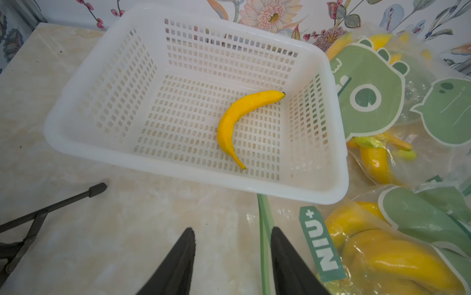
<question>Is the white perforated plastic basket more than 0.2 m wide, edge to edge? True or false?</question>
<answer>true</answer>
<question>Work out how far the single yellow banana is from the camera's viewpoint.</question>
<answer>The depth is 0.29 m.</answer>
